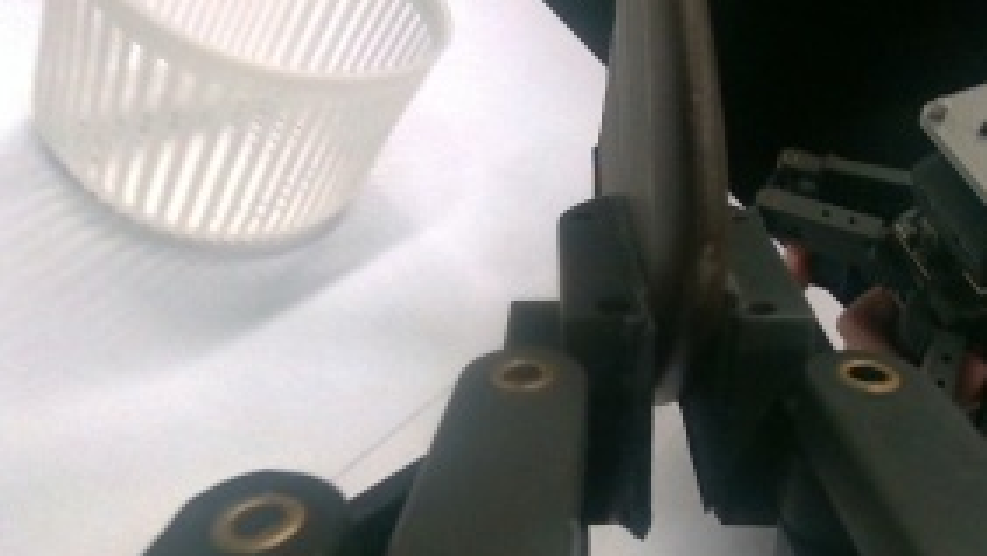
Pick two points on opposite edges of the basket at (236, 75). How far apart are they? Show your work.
True span ≈ 12.5 cm
Opposite edges: (36, 82), (421, 82)
Span in pixels = 421 − 36 = 385 px
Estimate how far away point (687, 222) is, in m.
0.088
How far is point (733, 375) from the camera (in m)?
0.087
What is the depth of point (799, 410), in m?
0.081
